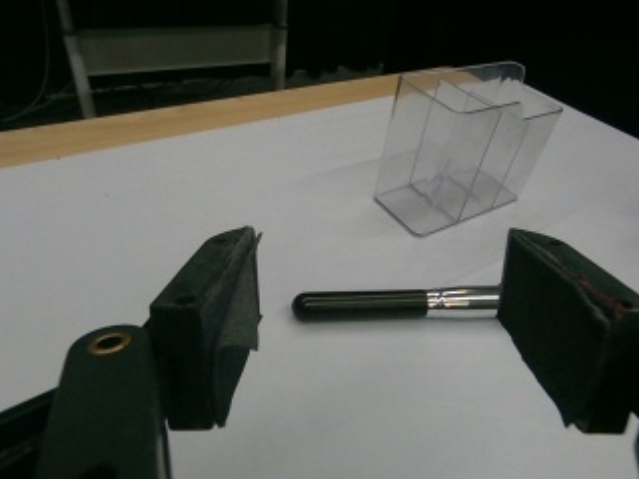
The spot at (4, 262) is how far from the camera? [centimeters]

~29.4 cm.

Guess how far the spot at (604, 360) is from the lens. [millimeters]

~69 mm.

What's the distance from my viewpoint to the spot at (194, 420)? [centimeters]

~7.6 cm.

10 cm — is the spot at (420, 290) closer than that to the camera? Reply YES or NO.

NO.

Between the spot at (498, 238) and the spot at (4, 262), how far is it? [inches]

~15.7 in.

